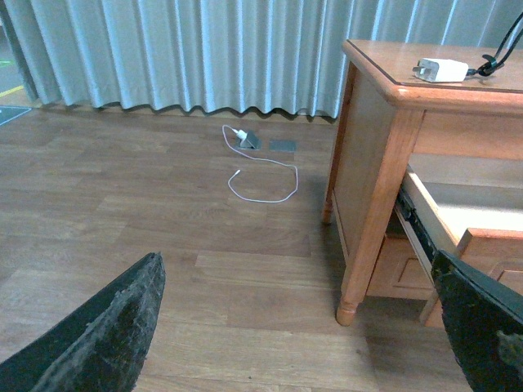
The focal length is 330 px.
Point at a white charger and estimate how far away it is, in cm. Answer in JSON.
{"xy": [431, 69], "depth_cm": 39.4}
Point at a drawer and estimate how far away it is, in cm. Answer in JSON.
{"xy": [460, 216], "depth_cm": 51.1}
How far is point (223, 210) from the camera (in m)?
1.034
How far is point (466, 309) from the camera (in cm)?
8.1
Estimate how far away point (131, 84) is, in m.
1.682
